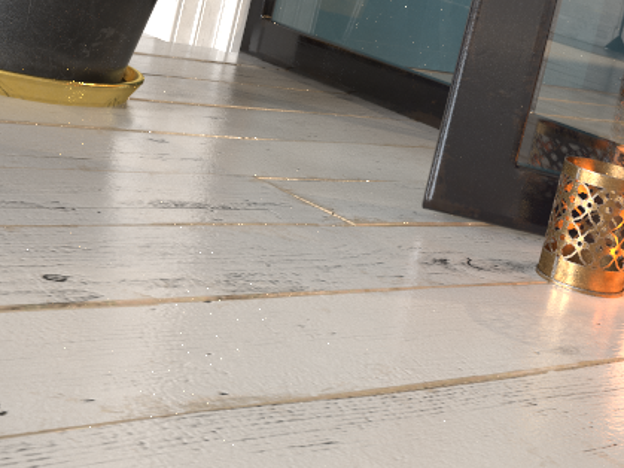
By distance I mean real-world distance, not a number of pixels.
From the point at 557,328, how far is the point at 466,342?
12 cm

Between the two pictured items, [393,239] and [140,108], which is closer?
[393,239]

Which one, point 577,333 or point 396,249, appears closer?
point 577,333

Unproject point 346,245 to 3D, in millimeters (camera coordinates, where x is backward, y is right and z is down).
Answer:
(-1174, 30, 9)

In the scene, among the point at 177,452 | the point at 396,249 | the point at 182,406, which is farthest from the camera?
the point at 396,249

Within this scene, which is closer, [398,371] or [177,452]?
[177,452]

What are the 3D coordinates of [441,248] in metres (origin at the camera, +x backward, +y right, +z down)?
(-1.24, 0.12, 0.01)

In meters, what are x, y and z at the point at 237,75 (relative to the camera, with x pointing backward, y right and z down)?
(-2.01, -0.11, -0.24)

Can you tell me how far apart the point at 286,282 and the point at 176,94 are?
2.43 ft

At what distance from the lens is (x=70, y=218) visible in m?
1.07

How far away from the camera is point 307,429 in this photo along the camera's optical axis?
0.76 metres

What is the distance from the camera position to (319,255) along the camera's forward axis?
1120 millimetres

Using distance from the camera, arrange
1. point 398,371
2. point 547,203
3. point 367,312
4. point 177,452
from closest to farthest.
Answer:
point 177,452
point 398,371
point 367,312
point 547,203

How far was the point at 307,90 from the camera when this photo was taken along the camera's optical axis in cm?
202

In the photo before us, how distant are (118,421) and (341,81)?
1.40m

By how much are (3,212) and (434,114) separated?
100cm

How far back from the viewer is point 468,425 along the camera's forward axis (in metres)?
0.83

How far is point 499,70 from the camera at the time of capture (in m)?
1.30

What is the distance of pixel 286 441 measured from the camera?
0.74 metres

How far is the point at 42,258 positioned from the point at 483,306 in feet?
1.17

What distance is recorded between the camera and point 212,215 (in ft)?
3.84

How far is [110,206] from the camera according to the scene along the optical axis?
113cm

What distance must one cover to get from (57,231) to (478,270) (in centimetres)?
38
